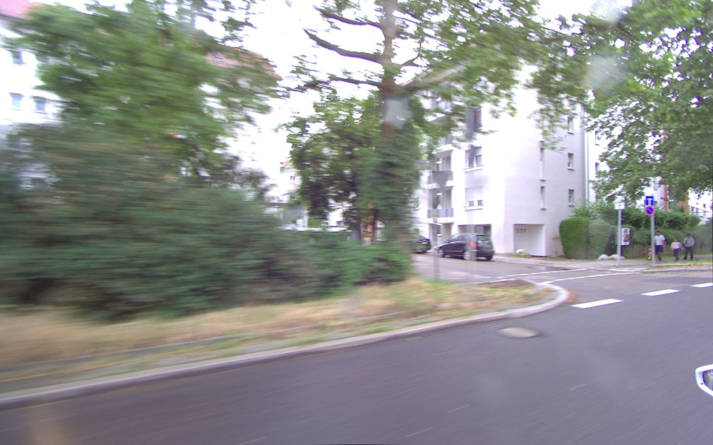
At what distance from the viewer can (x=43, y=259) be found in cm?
390

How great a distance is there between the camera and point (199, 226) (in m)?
4.89

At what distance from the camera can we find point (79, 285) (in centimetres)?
414

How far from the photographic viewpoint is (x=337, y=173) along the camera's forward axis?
13734 mm

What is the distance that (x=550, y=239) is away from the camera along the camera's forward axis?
26.4 meters

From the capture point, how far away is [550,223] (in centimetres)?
2664

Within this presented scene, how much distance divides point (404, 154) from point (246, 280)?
3.63 m

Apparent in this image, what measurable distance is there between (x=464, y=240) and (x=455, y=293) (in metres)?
1.02

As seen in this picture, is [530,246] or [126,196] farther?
[530,246]

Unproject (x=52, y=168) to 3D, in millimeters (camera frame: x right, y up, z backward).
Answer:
(-3421, 604, -4080)

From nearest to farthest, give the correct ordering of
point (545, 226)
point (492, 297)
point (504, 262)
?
point (492, 297) → point (504, 262) → point (545, 226)

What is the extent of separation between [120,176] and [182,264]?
127cm

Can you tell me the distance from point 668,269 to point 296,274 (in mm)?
15537

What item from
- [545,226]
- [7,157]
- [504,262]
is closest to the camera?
[7,157]

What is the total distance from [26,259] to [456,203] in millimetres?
25711

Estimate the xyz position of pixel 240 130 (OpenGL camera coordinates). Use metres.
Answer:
(-2.96, 2.27, -9.08)

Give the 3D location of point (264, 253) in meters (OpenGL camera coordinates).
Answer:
(-1.42, -0.40, -5.46)

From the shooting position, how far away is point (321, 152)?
45.7ft

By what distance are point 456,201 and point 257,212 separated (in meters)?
23.7

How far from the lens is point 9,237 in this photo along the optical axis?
3965 mm

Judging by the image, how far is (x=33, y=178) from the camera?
4113 millimetres
